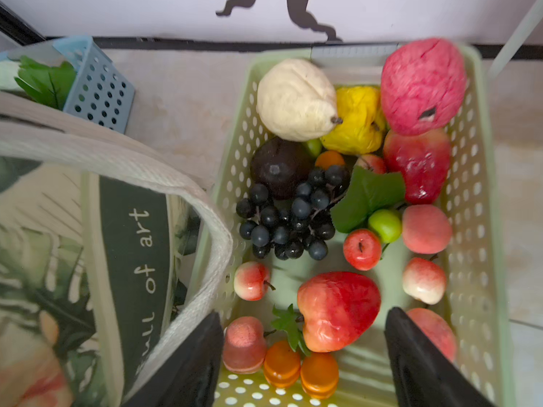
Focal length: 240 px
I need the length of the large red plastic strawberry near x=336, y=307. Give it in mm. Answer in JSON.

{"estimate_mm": 83}

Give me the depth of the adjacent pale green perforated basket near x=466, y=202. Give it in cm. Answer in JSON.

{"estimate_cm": 19.2}

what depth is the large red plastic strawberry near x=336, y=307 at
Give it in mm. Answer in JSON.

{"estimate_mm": 191}

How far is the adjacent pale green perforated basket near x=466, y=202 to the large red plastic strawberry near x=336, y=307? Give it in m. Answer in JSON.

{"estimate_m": 0.129}

